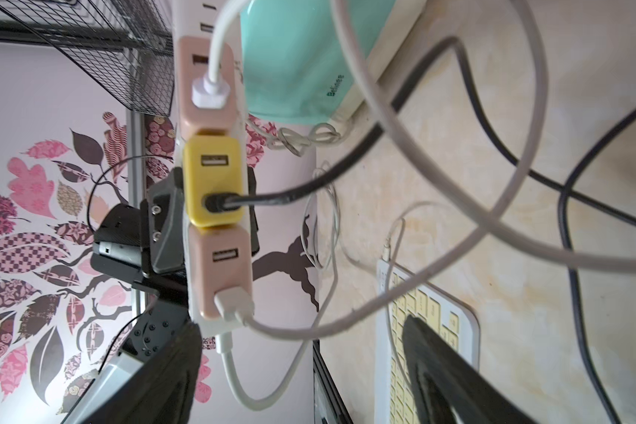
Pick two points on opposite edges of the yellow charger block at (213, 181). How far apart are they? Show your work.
True size ~ 2.7 cm
Opposite edges: (184, 181), (242, 181)
Apparent size = 242 - 184 = 58 px
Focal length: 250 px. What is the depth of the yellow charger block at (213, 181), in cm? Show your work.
Distance = focal length * true size / apparent size = 250 * 2.7 / 58 = 11.6 cm
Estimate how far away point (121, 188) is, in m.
0.61
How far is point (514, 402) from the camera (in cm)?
17.2
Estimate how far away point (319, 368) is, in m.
0.65
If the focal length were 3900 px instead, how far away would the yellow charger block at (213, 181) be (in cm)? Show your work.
Distance = focal length * true size / apparent size = 3900 * 2.7 / 58 = 181.6 cm
